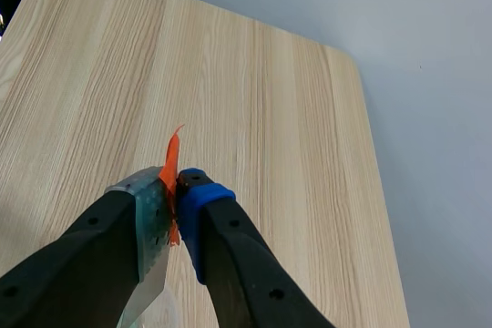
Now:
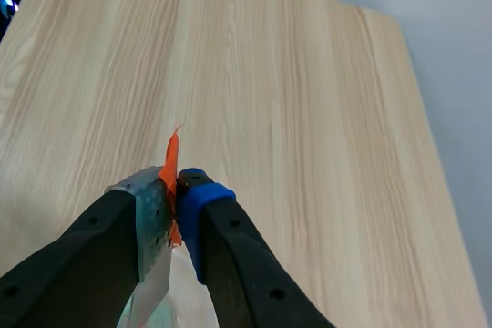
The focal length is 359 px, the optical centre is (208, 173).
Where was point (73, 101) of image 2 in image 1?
[56, 121]
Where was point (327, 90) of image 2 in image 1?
[289, 122]
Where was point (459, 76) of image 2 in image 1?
[406, 114]
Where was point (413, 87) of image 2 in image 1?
[364, 122]
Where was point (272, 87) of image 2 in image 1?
[240, 116]
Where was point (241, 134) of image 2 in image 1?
[209, 159]
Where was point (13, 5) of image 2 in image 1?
out of view
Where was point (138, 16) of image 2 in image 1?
[120, 43]
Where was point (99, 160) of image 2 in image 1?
[78, 178]
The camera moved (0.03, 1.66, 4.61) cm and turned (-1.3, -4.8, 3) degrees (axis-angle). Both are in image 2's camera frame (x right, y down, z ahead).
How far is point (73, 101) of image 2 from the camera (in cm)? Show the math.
Same point in image 1: (56, 121)
Lens distortion: small
Without the rotation = (56, 121) rotated by (1.3, 4.8, -3) degrees = (87, 121)
Parallax in y = 121 - 101 = 20 px
Pixels from centre = 121 - 173 = -52 px
Depth = (focal length × move down - pixels from centre × move ahead) / parallax = (359 × 1.66 - (-52) × 4.61) / 20 = (595.94 - (-239.72)) / 20 = 835.66 / 20 = 41.8 cm
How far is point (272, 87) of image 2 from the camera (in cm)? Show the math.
Same point in image 1: (240, 116)
Lens distortion: small
Without the rotation = (240, 116) rotated by (1.3, 4.8, -3) degrees = (267, 105)
Parallax in y = 105 - 87 = 18 px
Pixels from centre = 105 - 173 = -68 px
Depth = (focal length × move down - pixels from centre × move ahead) / parallax = (359 × 1.66 - (-68) × 4.61) / 18 = (595.94 - (-313.48)) / 18 = 909.42 / 18 = 50.5 cm
